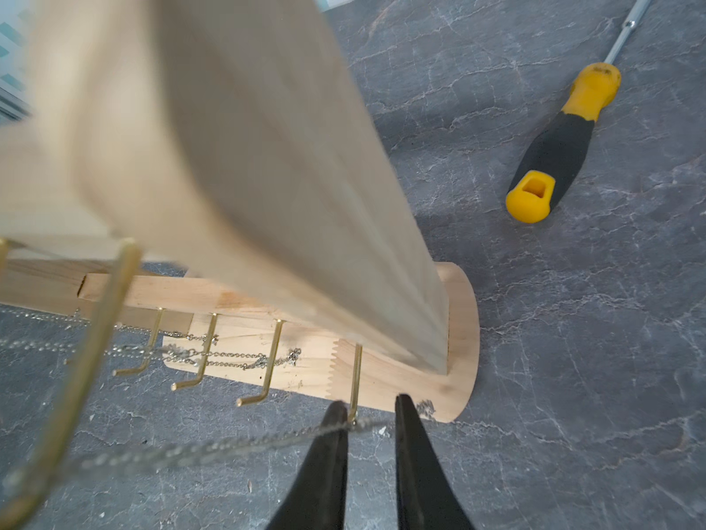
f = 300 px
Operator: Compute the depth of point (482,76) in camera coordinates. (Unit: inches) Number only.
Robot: 9.6
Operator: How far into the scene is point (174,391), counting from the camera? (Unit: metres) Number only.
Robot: 0.261
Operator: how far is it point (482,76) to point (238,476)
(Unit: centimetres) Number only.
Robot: 34.7
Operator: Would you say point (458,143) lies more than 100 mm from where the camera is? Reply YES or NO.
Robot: YES
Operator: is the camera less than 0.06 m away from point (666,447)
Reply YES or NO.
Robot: NO
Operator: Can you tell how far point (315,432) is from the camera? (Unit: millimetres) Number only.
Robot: 205
